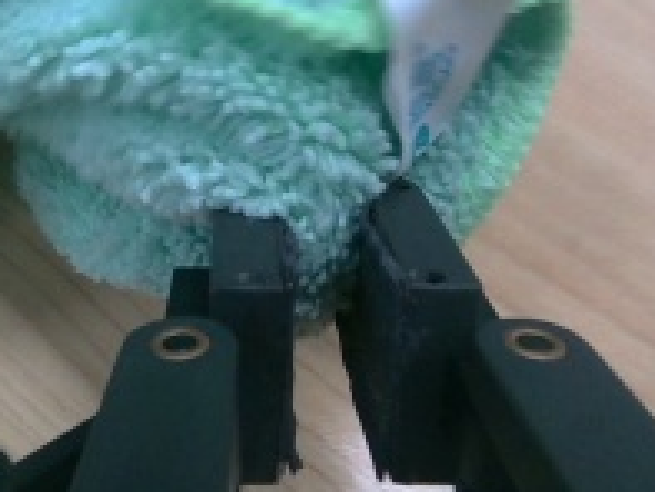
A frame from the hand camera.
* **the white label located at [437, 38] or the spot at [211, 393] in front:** The spot at [211, 393]
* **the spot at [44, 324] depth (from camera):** 14.0 cm
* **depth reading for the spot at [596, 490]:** 5.6 cm
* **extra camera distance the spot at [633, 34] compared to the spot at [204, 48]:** 10.4 cm
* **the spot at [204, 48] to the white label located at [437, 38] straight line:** 3.1 cm
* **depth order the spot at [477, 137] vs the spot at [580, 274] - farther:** The spot at [580, 274]
